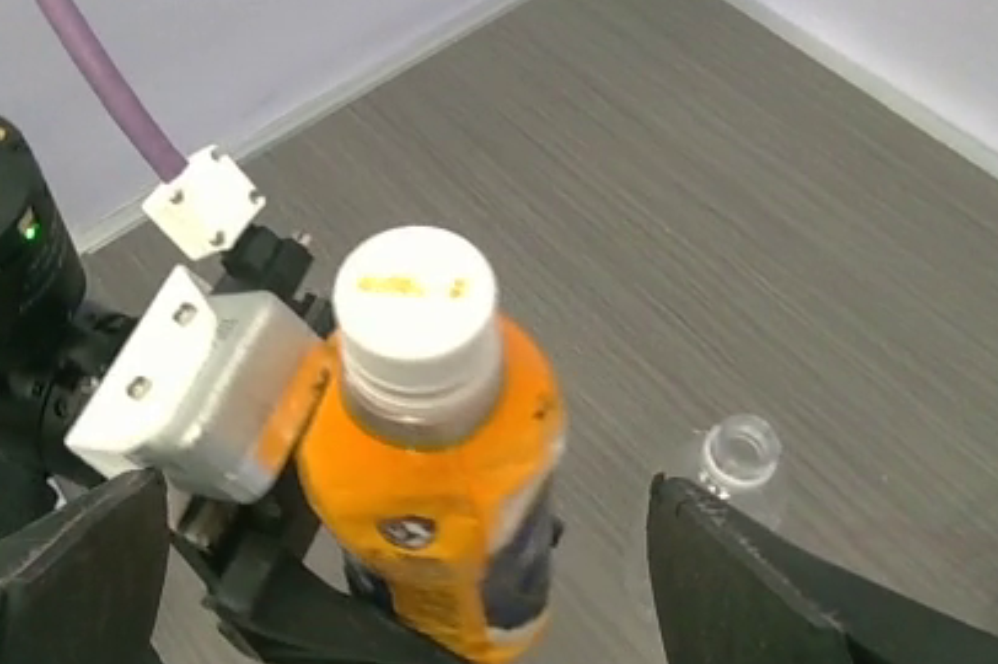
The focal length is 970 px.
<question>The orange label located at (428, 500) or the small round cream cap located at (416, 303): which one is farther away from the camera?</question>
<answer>The orange label sits farther back.</answer>
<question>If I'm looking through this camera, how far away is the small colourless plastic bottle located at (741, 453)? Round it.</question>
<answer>Approximately 0.43 m.</answer>
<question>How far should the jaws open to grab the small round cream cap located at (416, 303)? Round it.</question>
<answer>0.03 m or so.</answer>
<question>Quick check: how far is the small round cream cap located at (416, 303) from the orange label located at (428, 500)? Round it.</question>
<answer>Best guess: 0.05 m.</answer>
